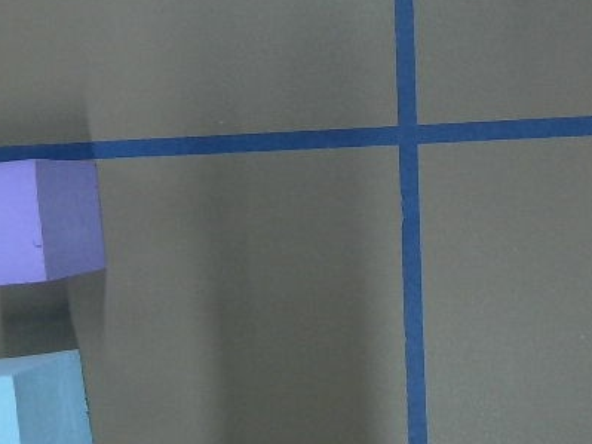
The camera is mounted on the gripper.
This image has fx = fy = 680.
At what distance from the camera does the blue block located at 0,426 appear?
A: 4 cm B: 17 cm C: 35 cm D: 9 cm
Answer:
C
From where this photo was taken, how far away is the purple block located at 12,224?
A: 72 cm B: 35 cm
Answer:
B
what depth is the spot at 525,395 at
A: 36 cm B: 56 cm
Answer:
A
What's the distance from my viewpoint to the spot at 528,83?
A: 18 cm B: 49 cm C: 25 cm D: 35 cm
Answer:
D
Guess how far the spot at 368,58 is from the lens.
A: 7 cm B: 12 cm C: 37 cm D: 21 cm
Answer:
C
How much distance separates the camera from the spot at 8,210?
A: 17 cm B: 35 cm C: 12 cm D: 24 cm
Answer:
B
How far from the camera would you say the spot at 573,299 is?
A: 16 cm B: 74 cm C: 35 cm
Answer:
C
